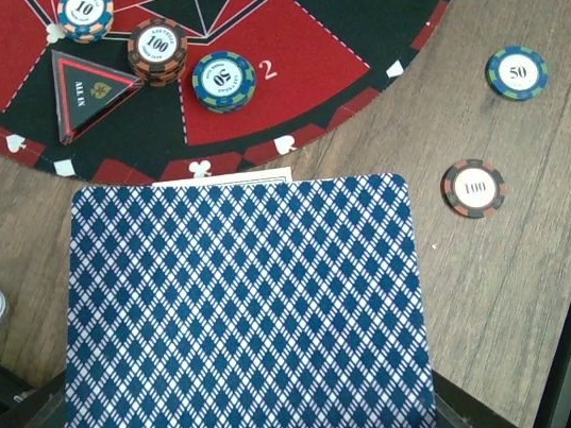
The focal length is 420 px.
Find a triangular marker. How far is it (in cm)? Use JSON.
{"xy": [88, 88], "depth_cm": 28.8}
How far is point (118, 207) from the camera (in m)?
0.08
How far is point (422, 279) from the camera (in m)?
0.27
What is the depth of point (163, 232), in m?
0.07
